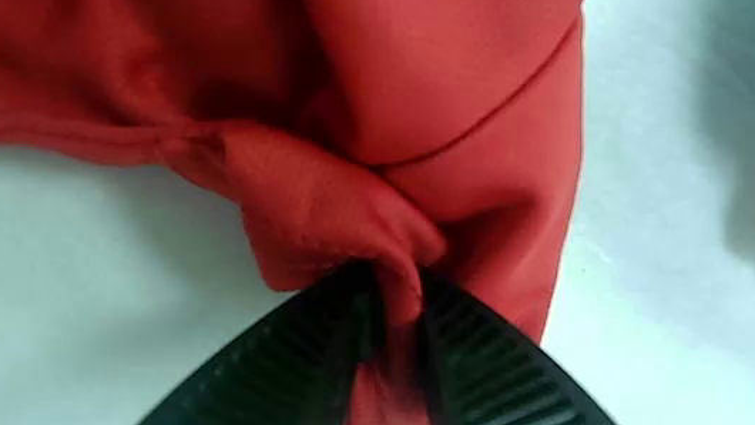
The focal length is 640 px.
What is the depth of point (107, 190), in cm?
12.0
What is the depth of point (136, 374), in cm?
12.1
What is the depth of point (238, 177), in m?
0.11
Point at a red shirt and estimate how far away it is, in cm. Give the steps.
Location: (386, 16)
Edges: (43, 149), (580, 149)
Size in pixels = 580 - 43 = 537 px
Actual size ≈ 10.0 cm
Distance from the camera = focal length · actual size / size in pixels = 640 · 10.0 / 537 = 11.9 cm
